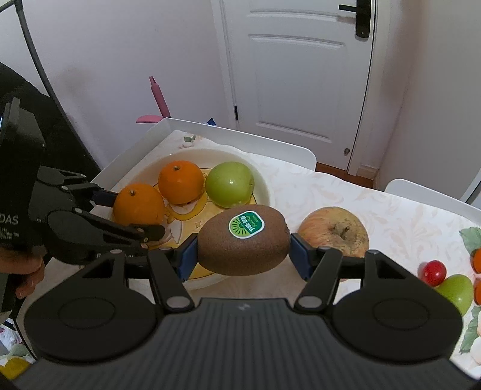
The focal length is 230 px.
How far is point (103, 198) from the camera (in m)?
0.218
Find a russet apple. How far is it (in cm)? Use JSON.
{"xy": [334, 232], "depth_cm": 17.3}
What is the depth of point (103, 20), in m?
0.498
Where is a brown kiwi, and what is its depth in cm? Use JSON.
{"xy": [243, 244], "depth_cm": 11.6}
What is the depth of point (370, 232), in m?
0.232
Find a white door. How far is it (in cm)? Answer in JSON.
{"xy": [301, 75], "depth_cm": 103.1}
